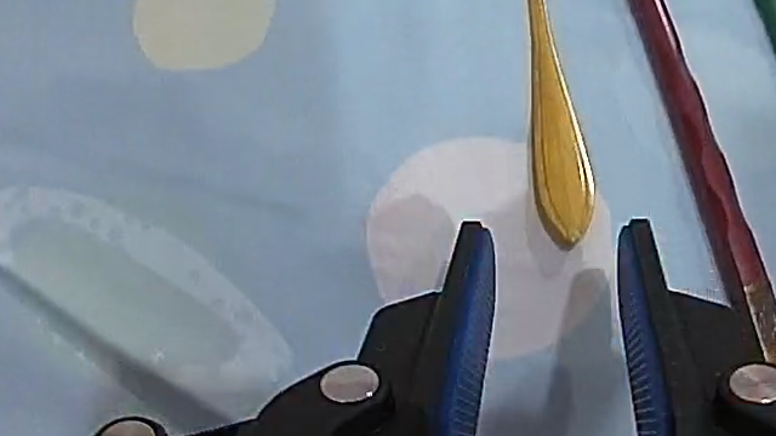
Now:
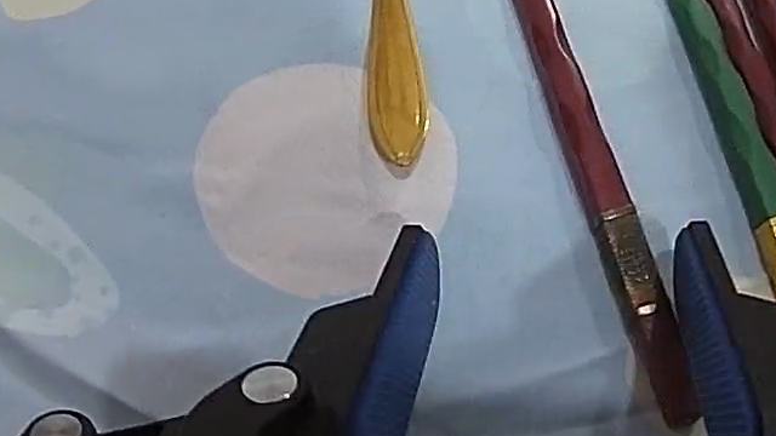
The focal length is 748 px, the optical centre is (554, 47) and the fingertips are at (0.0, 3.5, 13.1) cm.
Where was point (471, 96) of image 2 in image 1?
[625, 176]
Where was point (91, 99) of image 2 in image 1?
[251, 159]
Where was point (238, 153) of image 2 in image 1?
[409, 221]
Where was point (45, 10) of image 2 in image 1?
[193, 61]
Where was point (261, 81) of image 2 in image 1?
[429, 153]
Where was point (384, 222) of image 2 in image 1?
[549, 286]
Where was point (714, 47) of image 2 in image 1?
out of view
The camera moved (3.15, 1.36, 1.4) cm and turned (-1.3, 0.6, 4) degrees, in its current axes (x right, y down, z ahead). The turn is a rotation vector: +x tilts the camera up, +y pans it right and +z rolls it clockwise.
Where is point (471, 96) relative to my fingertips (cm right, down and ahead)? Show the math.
In image 1: (625, 176)
Lens distortion: small
With the camera's turn undone = (625, 176) rotated by (1.3, -0.6, -4) degrees = (625, 154)
Disparity in x = 625 - 471 = 154 px
Pixels from centre = 625 - 554 = 71 px
Depth = (focal length × move right - pixels from centre × move ahead) / disparity = (748 × 3.15 - 71 × 1.4) / 154 = (2356.2 - 99.4) / 154 = 2256.8 / 154 = 14.7 cm
Right of the camera = (x - centre x) × depth / focal length = (471 - 554) × 14.7 / 748 = -1.6 cm
Down from the camera = (y - centre y) × depth / focal length = (96 - 47) × 14.7 / 748 = 1.0 cm
From the fingertips = (right, down, depth) - fingertips = (-1.6, 1.0, 14.7) - (0.0, 3.5, 13.1) = (-1.6, -2.5, 1.6) cm
Between the fingers? no
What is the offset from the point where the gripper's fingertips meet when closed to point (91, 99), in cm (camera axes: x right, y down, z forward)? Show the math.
In image 1: (251, 159)
Lens distortion: too large to triangulate
Depth by eye ≈ 13.1 cm
Right of the camera ≈ -9.4 cm
Down from the camera ≈ 1.1 cm
From the fingertips = (right, down, depth) - fingertips = (-9.4, 1.1, 13.1) - (0.0, 3.5, 13.1) = (-9.4, -2.4, 0.0) cm
Between the fingers? no
